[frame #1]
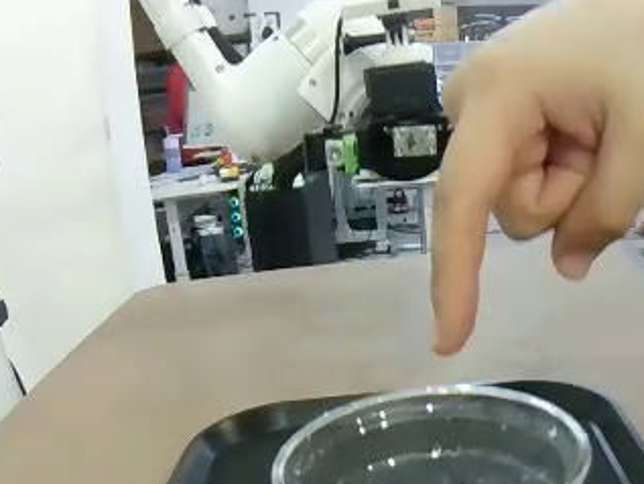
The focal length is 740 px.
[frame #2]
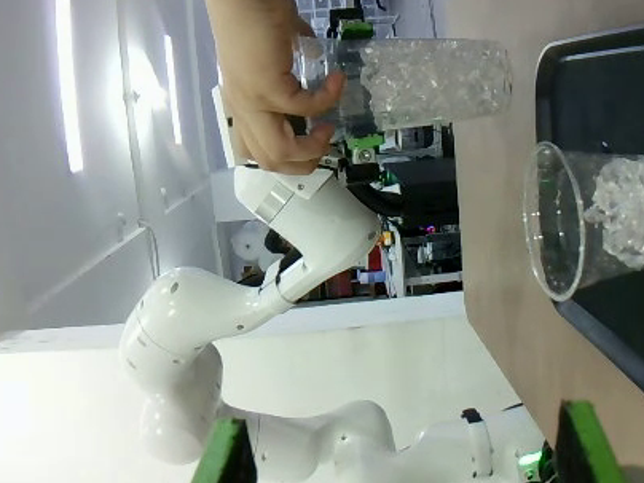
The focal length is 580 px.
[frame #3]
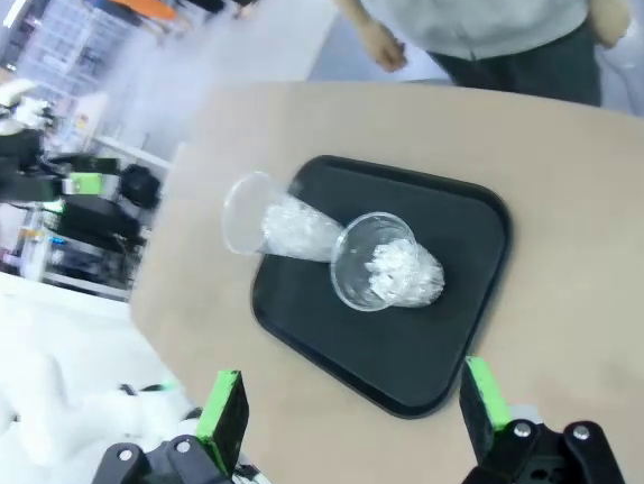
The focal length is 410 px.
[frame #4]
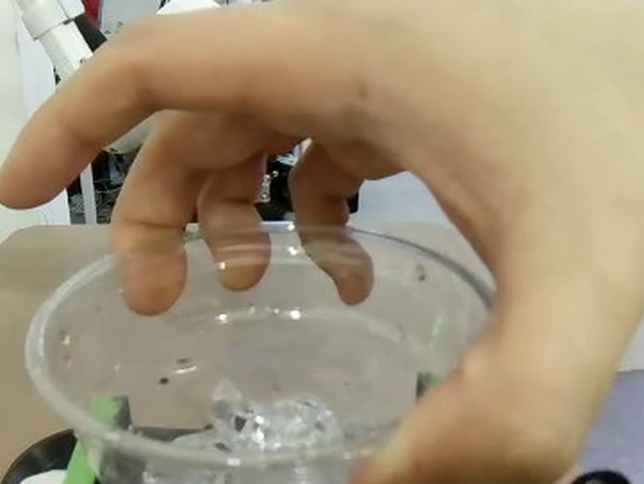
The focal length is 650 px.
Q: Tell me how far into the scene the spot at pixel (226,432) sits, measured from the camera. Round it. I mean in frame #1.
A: 0.45 m
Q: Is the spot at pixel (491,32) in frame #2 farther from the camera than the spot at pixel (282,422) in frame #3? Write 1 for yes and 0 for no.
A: 1
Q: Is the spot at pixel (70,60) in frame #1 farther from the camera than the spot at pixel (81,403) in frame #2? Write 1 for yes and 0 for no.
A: 0
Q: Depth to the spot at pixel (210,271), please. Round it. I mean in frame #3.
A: 0.70 m
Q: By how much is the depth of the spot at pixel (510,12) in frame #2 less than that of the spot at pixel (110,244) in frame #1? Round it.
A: 1.20 m
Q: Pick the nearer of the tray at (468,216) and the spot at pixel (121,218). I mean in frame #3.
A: the tray at (468,216)
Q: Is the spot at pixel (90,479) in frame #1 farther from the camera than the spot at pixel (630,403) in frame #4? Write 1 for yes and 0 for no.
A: 0
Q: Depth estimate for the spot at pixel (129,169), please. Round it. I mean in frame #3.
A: 2.79 m
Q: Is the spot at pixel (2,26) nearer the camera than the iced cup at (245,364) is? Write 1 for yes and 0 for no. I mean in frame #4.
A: 0
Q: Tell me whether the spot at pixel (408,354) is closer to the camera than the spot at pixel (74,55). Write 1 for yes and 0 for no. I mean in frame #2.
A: 1
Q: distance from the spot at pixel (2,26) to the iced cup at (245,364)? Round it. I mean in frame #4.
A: 1.65 m
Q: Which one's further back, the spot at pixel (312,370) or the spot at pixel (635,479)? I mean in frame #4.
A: the spot at pixel (635,479)
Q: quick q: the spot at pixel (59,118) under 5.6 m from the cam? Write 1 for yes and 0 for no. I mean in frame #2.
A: 1
